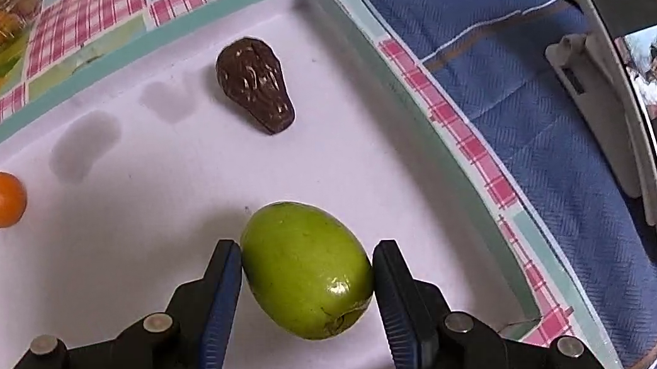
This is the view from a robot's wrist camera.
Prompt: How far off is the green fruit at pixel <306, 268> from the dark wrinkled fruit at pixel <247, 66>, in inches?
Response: Approximately 4.7 in.

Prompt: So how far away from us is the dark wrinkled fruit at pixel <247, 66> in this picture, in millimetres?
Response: Estimated at 195 mm.

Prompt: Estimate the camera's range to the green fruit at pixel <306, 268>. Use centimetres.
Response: Around 11.0 cm.

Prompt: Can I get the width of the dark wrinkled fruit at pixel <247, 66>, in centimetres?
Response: Best guess: 2.9 cm.

